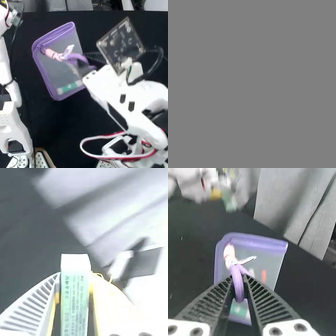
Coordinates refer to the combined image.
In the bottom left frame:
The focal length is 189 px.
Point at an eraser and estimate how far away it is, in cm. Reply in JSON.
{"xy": [74, 305], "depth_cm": 11.6}
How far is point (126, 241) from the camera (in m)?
0.58
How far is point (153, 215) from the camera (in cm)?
50.5
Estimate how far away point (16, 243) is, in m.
0.35
